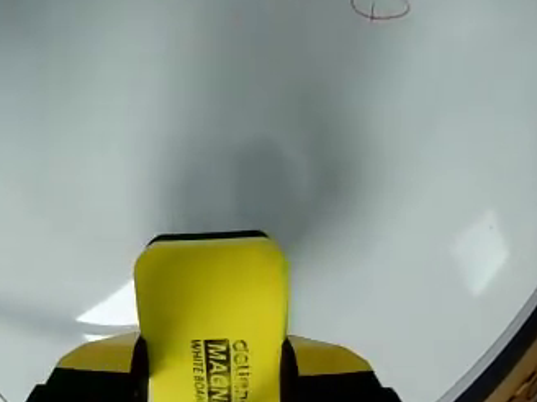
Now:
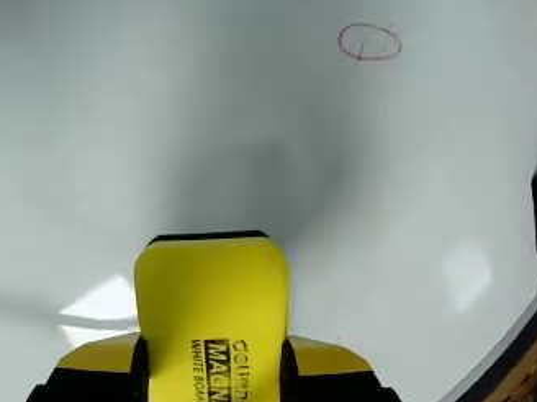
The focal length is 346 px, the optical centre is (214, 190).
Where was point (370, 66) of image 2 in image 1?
[383, 23]
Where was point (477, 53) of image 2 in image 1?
[481, 11]
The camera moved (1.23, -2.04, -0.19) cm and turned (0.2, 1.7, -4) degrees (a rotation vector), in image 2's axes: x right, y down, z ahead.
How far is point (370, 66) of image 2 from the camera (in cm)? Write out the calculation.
Match in image 1: (383, 23)
Lens distortion: too large to triangulate
Estimated depth: about 18.0 cm
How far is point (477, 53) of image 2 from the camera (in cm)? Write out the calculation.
Match in image 1: (481, 11)
Lens distortion: too large to triangulate
Estimated depth: about 18.9 cm
